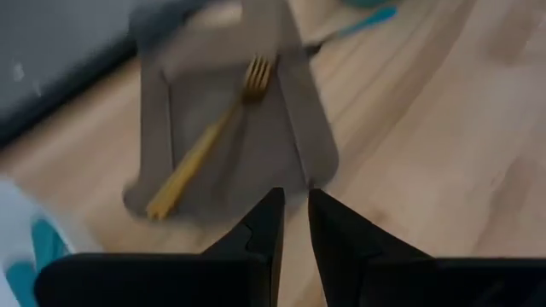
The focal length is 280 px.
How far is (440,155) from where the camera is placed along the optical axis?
0.274 meters

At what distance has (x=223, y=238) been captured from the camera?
0.218 feet

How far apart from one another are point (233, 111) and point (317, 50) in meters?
0.127

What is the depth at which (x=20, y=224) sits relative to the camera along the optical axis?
0.622 ft

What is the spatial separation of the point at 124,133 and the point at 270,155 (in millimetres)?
150

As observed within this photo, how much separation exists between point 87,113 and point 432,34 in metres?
0.411

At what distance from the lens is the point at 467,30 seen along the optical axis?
346 millimetres

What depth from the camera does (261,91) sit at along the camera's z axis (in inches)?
11.49

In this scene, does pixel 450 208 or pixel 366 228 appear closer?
pixel 366 228

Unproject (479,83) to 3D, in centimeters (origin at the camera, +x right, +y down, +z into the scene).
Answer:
(23.3, -8.4, 31.2)

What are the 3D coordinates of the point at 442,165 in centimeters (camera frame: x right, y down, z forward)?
(16.5, 0.9, 27.0)

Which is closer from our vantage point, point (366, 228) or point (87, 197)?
point (366, 228)

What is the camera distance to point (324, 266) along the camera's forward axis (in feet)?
0.278

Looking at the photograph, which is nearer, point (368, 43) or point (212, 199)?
point (212, 199)

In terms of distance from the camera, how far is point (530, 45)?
33.7 cm

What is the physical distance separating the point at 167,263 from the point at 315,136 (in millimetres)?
253

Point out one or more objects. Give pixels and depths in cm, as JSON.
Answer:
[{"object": "tan fork", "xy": [209, 137], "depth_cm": 21.5}]

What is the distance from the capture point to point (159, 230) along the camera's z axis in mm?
238
